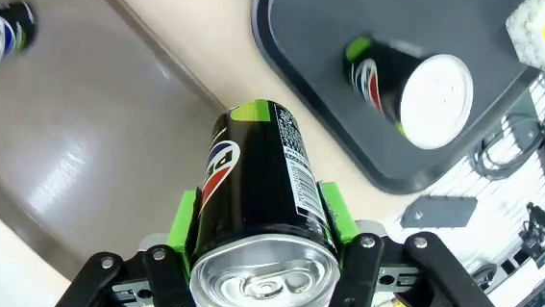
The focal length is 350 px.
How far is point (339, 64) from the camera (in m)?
0.29
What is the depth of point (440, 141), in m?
0.19
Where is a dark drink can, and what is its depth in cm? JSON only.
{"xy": [264, 253], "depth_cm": 9.5}
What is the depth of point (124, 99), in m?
0.29
